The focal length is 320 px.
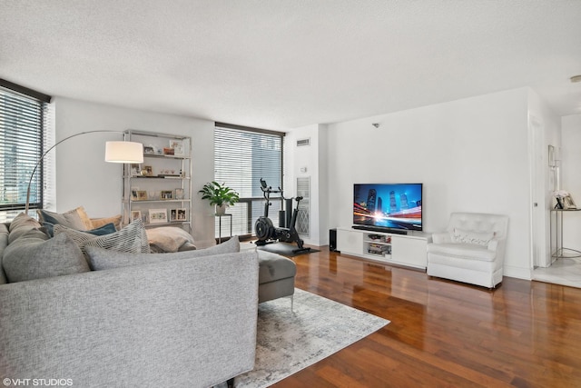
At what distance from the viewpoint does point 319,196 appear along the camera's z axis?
6.36 metres

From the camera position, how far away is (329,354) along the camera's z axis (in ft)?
7.43

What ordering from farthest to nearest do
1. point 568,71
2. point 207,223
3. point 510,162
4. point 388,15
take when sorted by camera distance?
point 207,223 → point 510,162 → point 568,71 → point 388,15

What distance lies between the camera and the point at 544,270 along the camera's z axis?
14.5 feet

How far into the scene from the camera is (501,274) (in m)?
4.04

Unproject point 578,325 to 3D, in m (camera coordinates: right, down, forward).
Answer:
(2.48, 1.13, 2.73)

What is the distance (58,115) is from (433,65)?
4867 mm

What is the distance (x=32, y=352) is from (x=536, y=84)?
5.25m

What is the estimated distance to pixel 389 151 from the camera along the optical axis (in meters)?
5.51

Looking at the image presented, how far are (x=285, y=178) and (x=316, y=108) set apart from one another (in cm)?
245

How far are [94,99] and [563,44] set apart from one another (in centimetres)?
551

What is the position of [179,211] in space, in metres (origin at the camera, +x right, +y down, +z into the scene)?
(-1.89, 0.29, 5.38)

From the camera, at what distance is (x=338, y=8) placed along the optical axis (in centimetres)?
227

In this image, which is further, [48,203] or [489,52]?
[48,203]

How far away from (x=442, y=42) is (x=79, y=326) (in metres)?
3.26

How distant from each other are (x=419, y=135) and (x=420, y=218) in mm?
1338

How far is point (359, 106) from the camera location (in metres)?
5.03

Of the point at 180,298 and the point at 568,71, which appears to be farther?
the point at 568,71

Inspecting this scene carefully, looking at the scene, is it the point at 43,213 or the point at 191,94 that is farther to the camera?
the point at 191,94

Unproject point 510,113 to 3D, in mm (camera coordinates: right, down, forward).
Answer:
(2908, -1067, 4184)

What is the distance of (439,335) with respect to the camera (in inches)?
100

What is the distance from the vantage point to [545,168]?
4.74 meters

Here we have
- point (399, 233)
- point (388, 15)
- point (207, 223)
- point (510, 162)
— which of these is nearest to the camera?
point (388, 15)
